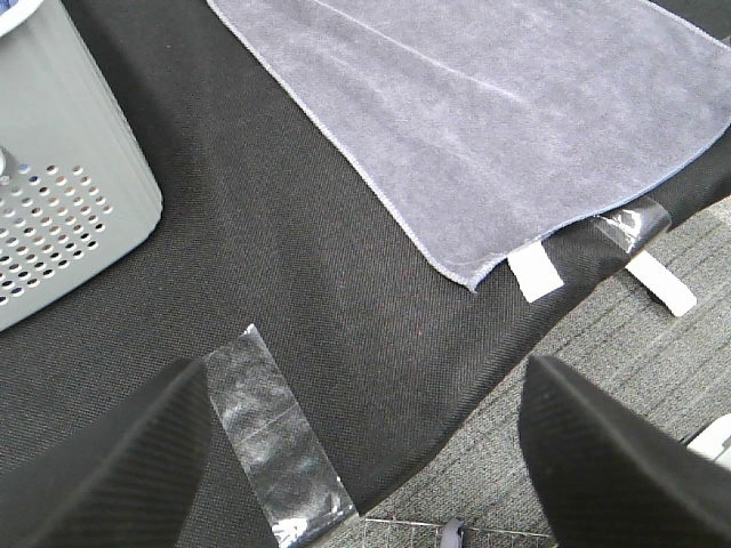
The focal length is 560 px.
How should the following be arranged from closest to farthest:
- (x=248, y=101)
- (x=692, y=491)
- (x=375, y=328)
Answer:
(x=692, y=491), (x=375, y=328), (x=248, y=101)

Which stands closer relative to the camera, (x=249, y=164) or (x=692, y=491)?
(x=692, y=491)

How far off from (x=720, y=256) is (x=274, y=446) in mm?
1201

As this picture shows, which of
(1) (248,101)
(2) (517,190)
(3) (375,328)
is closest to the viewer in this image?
(3) (375,328)

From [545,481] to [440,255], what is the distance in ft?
0.95

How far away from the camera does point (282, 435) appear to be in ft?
1.11

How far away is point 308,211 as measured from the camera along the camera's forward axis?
1.368 ft

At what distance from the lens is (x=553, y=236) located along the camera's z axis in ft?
1.30

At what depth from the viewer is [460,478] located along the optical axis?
100.5 cm

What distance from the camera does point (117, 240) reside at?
1.252 ft

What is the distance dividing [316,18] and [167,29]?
0.456 feet

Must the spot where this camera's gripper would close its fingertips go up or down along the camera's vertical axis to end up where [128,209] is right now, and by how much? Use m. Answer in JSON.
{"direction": "up", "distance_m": 0.058}

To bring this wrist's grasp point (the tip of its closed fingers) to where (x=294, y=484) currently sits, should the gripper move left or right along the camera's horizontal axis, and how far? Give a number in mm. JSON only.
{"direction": "left", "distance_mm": 40}

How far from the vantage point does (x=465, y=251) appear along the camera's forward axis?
0.39 meters

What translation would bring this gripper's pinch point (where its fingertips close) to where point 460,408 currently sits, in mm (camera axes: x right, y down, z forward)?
(59, 65, 223)

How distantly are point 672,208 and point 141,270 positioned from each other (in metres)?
0.38

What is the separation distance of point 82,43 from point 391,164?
22.0 cm

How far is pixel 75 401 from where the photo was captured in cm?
35.3

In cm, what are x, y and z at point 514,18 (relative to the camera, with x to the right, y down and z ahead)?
(13.7, -20.9, 51.5)

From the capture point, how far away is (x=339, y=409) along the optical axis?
0.34 m

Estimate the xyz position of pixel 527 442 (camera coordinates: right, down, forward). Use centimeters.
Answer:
(3.4, 4.0, 11.6)

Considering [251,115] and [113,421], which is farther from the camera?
[251,115]

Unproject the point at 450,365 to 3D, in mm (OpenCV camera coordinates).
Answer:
(55, 74, 355)

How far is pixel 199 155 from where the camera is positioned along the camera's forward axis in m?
0.45

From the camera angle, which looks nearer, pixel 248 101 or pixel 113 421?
pixel 113 421

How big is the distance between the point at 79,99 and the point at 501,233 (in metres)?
0.28

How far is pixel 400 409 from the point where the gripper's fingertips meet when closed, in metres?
0.23
